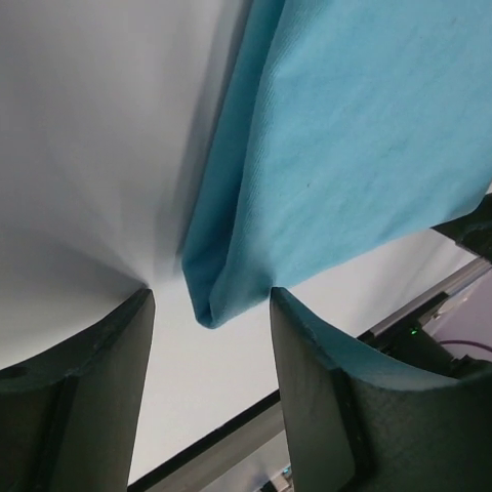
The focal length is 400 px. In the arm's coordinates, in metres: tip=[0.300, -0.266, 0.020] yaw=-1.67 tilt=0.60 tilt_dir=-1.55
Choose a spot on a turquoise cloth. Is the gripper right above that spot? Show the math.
Turquoise cloth: pixel (372, 118)
Going straight down, the gripper lands at: (206, 291)
Error right in the picture ≈ 0.070 m
Error up in the picture ≈ 0.050 m
Picture right, in the arm's axes = (cos(yaw), sin(yaw)) = (cos(-1.67), sin(-1.67)) = (-0.099, -0.995)
Picture up, in the arm's axes = (-sin(yaw), cos(yaw)) = (0.995, -0.099)
Move = error right * picture right + error up * picture up = 0.070 * (-0.099, -0.995) + 0.050 * (0.995, -0.099) = (0.043, -0.075) m
Goal = tip + move = (0.300, -0.266) + (0.043, -0.075) = (0.343, -0.341) m
Distance to move = sqrt(0.043^2 + (-0.075)^2) = 0.086 m
Lined up (within 0.02 m)? 0.086 >= 0.02, so no
